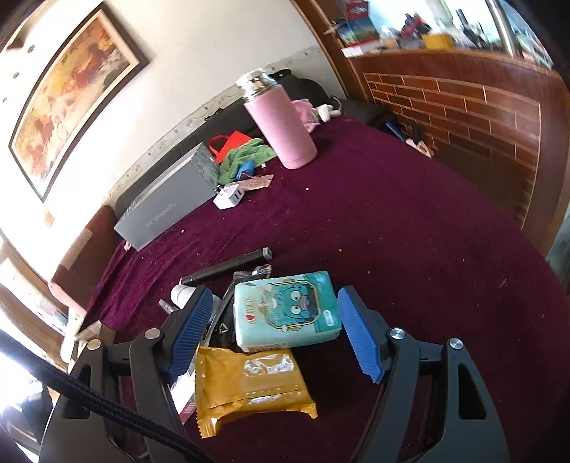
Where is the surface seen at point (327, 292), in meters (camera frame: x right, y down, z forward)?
(0.040, 0.043, 0.156)

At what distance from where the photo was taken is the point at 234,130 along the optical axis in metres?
1.187

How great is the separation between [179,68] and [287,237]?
162.9cm

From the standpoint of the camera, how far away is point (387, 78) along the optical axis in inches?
27.04

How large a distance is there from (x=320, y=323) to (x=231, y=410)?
3.27 inches

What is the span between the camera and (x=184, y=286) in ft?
0.812

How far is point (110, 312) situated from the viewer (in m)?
0.372

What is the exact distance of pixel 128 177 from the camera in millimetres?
1503

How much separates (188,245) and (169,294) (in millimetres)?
102

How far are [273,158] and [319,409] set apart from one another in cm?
42.1

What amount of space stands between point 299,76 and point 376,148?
4.807 feet

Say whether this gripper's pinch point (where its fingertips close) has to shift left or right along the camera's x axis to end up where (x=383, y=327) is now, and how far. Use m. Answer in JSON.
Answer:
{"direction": "right", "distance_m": 0.044}

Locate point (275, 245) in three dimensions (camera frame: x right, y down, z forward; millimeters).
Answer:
(1, 13, 252)

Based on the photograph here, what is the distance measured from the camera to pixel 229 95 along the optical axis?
1.325 metres

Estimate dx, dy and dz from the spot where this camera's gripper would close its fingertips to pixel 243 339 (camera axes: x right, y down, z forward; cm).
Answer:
(-2.2, 3.5, 0.7)

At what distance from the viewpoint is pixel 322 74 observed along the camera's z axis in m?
1.301

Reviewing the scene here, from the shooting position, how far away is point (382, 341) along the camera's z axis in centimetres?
6.8

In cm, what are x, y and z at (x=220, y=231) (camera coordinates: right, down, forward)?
(-8.5, -0.4, 34.3)

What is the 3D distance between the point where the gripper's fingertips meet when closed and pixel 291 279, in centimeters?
3.7

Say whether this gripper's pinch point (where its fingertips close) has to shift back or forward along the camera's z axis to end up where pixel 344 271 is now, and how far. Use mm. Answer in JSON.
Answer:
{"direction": "forward", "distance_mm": 54}

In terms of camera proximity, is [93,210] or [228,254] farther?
[93,210]

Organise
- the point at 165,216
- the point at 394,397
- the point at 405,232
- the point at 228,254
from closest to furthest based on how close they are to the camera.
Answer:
the point at 394,397
the point at 405,232
the point at 228,254
the point at 165,216

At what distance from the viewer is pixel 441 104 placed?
0.488 m

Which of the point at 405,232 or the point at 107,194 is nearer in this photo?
the point at 405,232

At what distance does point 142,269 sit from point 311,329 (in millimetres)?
421

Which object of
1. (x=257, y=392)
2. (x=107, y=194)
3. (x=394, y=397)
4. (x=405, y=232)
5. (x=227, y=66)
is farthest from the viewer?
(x=107, y=194)
